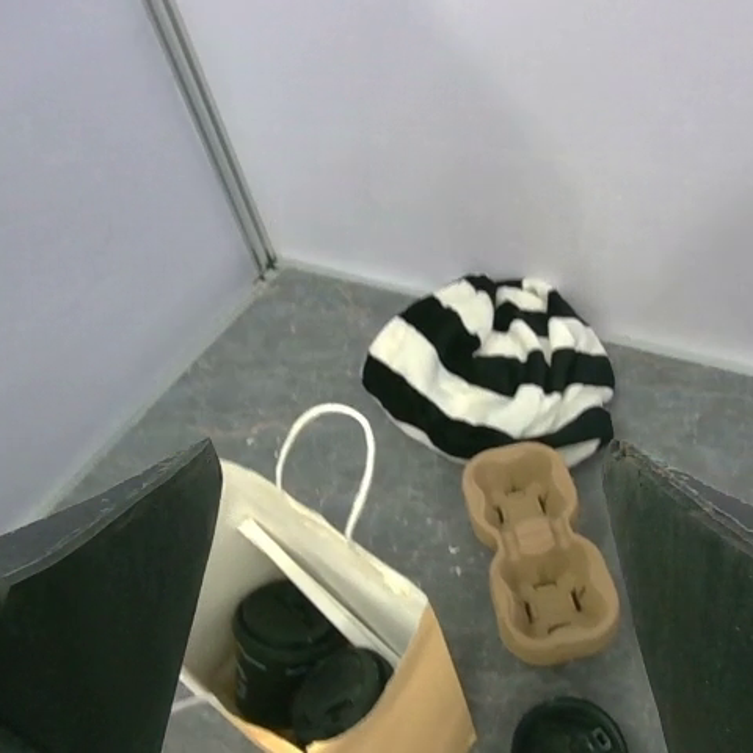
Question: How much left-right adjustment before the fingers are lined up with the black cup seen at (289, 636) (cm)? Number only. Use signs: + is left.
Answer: 10.1

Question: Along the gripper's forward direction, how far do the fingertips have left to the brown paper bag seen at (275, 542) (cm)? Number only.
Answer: 16.8

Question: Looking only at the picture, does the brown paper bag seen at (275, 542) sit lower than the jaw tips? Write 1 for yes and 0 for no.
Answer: 1

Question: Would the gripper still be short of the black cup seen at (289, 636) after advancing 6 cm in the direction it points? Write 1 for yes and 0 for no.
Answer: 1

